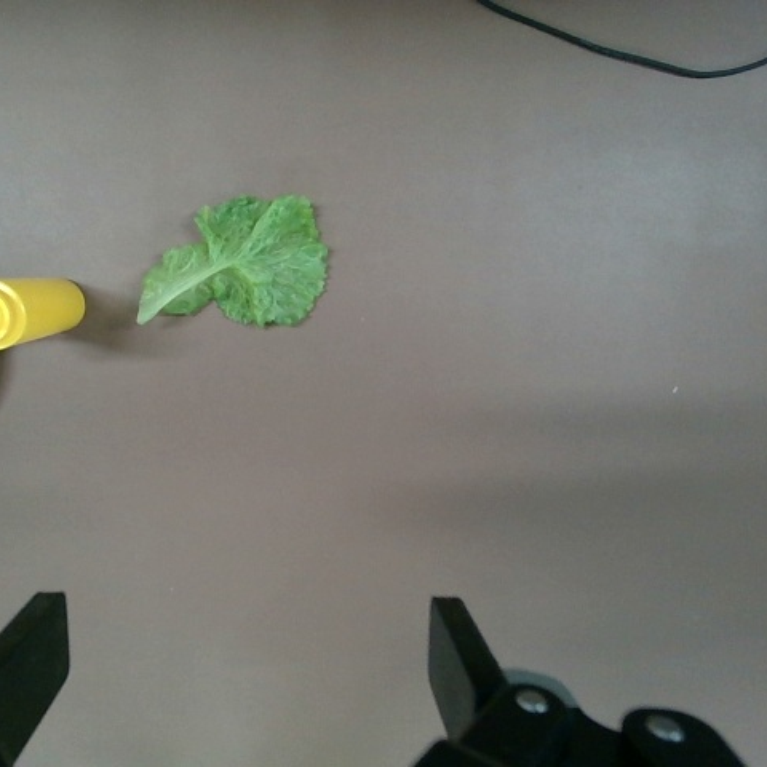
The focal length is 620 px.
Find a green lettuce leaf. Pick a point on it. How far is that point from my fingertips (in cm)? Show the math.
Where the fingertips would meet: at (254, 611), depth ≈ 16.4 cm
Green lettuce leaf: at (256, 262), depth ≈ 52.5 cm
Ahead = object depth − fingertip depth = 52.5 − 16.4 = 36.1 cm
Right of the fingertips ≈ -2.2 cm
Down from the fingertips ≈ -16.4 cm
Distance = √(ahead² + right² + down²) = √(36.1² + (-2.2)² + (-16.4)²) = 39.7 cm
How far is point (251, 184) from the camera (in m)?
0.537
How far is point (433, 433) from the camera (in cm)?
57.2
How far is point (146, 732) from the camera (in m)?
0.622
